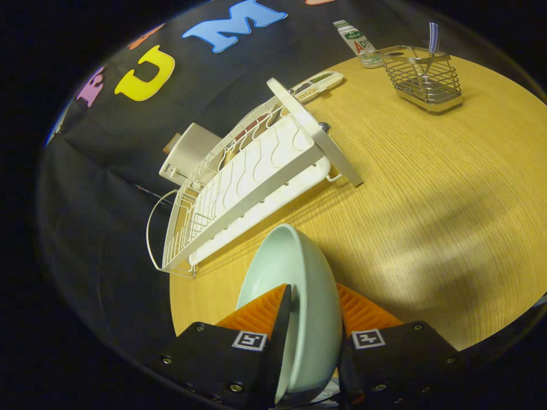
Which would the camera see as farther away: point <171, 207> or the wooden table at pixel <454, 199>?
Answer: point <171, 207>
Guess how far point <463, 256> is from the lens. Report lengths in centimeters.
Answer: 8.0
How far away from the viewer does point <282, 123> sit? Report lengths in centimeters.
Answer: 38.0
